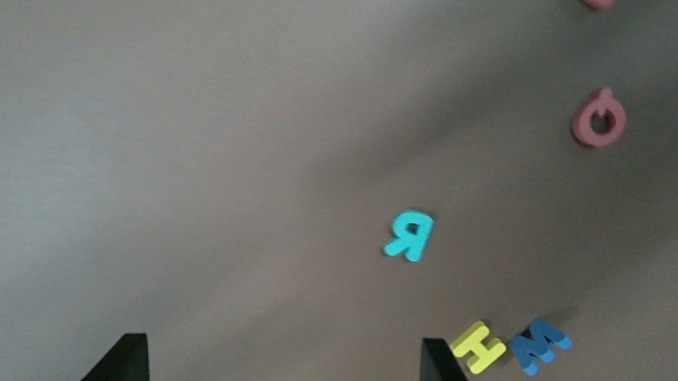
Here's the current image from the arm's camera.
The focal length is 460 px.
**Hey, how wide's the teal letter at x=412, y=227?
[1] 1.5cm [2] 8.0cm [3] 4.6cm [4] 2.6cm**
[4] 2.6cm

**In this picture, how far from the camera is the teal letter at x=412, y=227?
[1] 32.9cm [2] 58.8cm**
[1] 32.9cm

